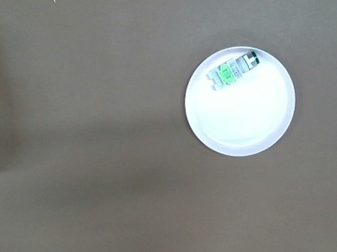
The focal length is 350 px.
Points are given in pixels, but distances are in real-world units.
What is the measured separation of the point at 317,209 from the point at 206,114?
271 mm

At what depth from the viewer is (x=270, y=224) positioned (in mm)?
630

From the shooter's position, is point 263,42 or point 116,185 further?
point 116,185

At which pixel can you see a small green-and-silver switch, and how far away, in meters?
(232, 72), 0.561 meters

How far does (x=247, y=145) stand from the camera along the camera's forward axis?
599mm

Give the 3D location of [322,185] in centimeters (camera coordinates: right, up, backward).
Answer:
(27.9, -10.9, -61.0)

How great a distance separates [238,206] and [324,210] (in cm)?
16.0

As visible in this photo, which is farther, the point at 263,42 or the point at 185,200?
the point at 185,200

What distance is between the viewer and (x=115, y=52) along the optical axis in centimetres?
59.7

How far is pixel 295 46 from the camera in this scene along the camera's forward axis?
0.572 meters

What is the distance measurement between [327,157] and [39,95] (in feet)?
1.692

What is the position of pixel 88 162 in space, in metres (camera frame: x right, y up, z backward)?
(-0.142, -0.066, -0.635)

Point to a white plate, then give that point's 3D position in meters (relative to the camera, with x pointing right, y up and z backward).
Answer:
[241,117], at (0.126, 0.015, -0.599)

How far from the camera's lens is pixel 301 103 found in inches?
23.13

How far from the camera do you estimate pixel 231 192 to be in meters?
0.625

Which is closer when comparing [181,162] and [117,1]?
[117,1]

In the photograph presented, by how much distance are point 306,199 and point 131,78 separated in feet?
1.253

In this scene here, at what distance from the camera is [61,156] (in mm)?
637

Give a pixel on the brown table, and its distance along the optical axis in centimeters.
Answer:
(82,32), 59.6 centimeters

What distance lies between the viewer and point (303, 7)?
0.560 meters
